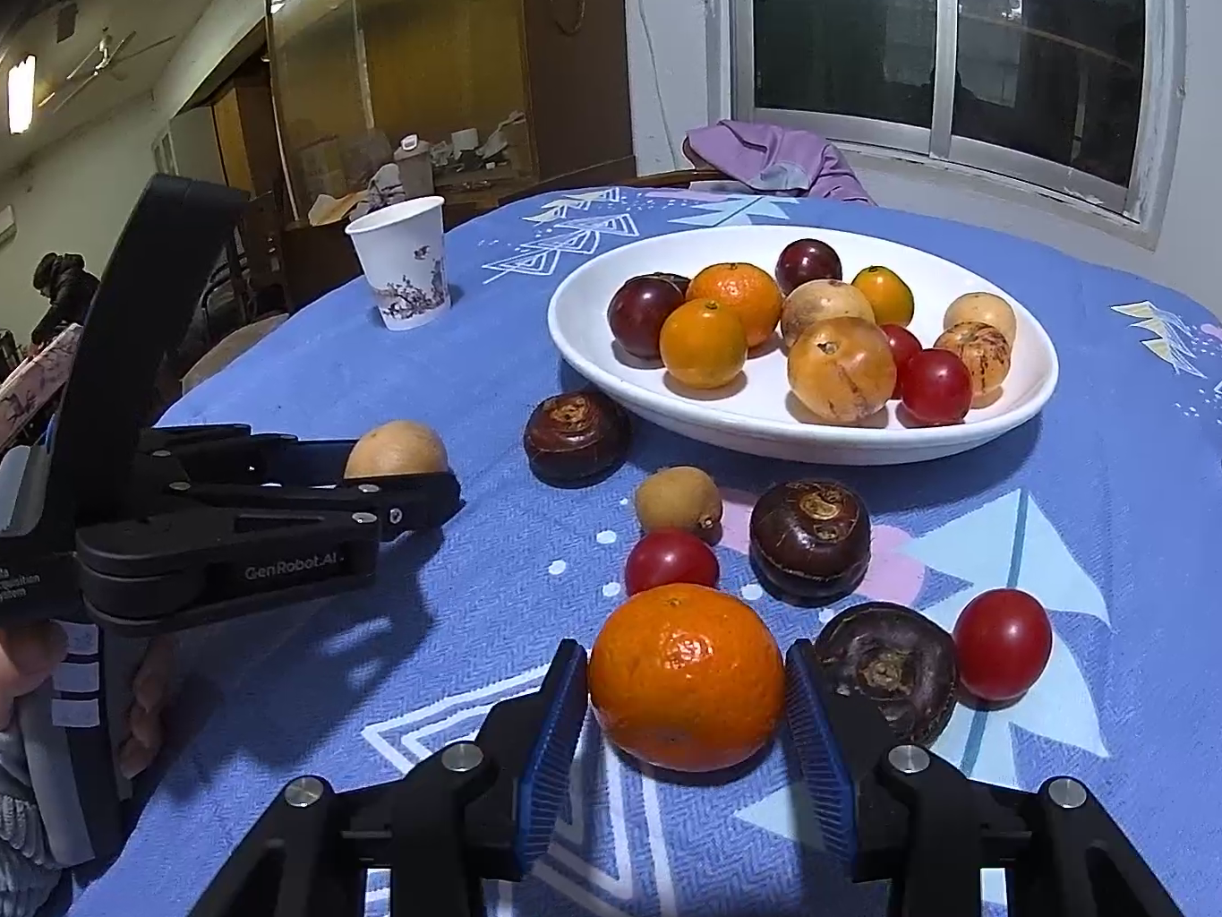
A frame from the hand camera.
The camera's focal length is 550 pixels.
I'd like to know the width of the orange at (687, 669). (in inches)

1.7 in.

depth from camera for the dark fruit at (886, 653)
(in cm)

12.9 cm.

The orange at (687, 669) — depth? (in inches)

4.2 in.

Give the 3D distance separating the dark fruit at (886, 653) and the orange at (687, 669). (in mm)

54 mm.

